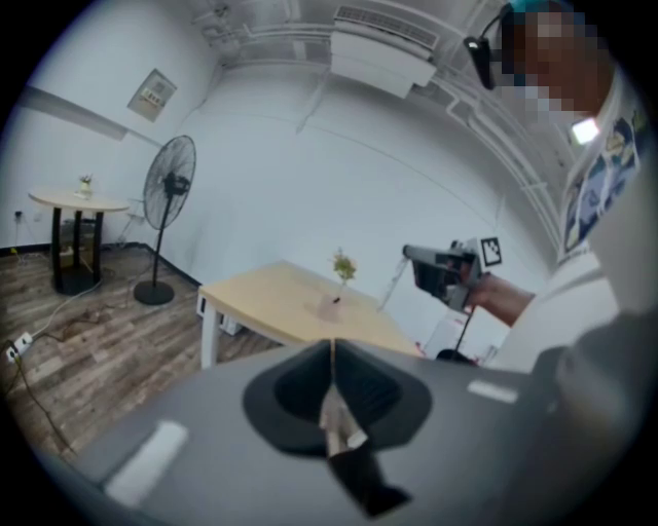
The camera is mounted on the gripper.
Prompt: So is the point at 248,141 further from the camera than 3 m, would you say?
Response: nope

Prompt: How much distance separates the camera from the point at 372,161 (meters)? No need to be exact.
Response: 1.36 m

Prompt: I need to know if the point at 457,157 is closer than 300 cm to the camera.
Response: yep

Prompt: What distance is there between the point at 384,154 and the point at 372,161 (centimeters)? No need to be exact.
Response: 16 cm

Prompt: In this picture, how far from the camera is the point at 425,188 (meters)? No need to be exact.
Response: 1.37 m

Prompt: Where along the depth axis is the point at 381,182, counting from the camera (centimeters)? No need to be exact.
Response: 137 cm

